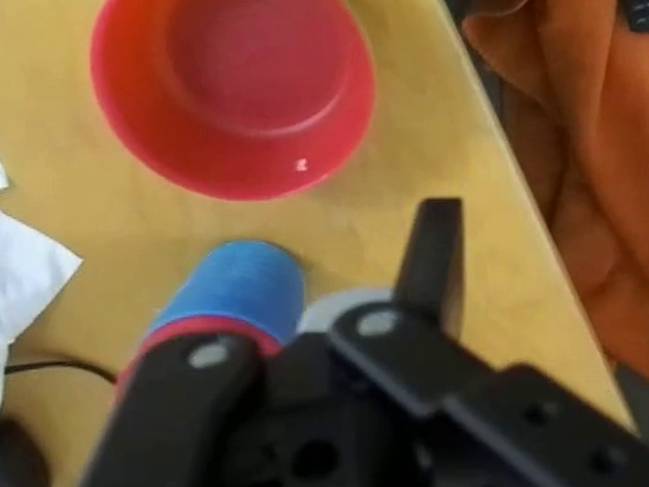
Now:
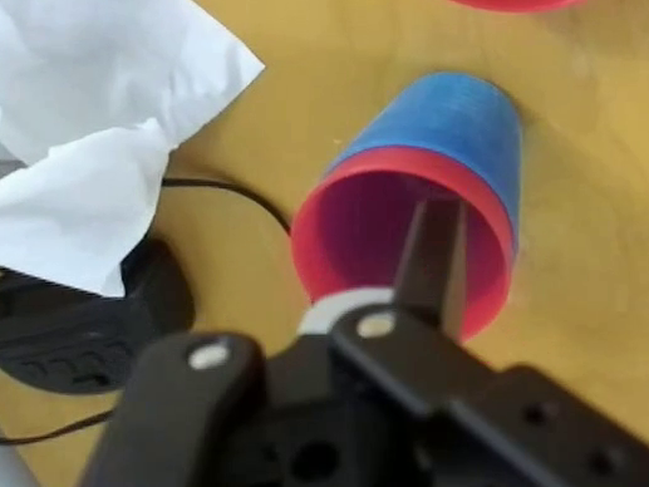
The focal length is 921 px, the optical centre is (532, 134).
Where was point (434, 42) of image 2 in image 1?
[221, 219]
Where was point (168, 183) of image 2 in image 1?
[11, 371]
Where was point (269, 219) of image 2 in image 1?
[104, 384]
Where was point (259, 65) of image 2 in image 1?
[77, 260]
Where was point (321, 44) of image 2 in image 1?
[128, 235]
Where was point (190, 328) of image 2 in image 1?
out of view
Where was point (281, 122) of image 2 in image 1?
[103, 302]
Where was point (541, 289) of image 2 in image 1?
hidden
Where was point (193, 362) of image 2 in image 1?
on the gripper
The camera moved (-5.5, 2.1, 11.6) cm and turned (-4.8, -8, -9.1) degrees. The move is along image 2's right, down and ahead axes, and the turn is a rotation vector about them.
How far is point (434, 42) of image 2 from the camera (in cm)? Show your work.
In image 1: (221, 219)
Lens distortion: small
With the camera's turn undone = (221, 219) rotated by (4.8, 8, 9.1) degrees = (356, 102)
Shift in x = 356 - 434 = -78 px
Pixels from centre = 356 - 532 = -176 px
Depth = (focal length * move right - pixels from centre * move ahead) / shift = (921 * (-5.5) - (-176) * 11.6) / (-78) = (-5065.5 - (-2041.6)) / (-78) = -3023.9 / (-78) = 38.8 cm
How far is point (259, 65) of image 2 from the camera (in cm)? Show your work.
In image 1: (77, 260)
Lens distortion: small
With the camera's turn undone = (77, 260) rotated by (4.8, 8, 9.1) degrees = (222, 118)
Shift in y = 118 - 65 = 53 px
Pixels from centre = 118 - 134 = -16 px
Depth = (focal length * move down - pixels from centre * move ahead) / shift = (921 * 2.1 - (-16) * 11.6) / 53 = (1934.1 - (-185.6)) / 53 = 2119.7 / 53 = 40.0 cm
